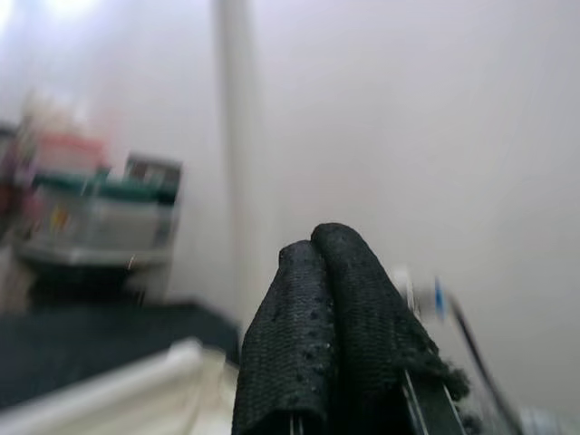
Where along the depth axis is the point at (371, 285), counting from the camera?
approximately 6.6 cm
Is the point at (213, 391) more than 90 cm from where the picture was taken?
no
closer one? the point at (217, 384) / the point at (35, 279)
the point at (217, 384)
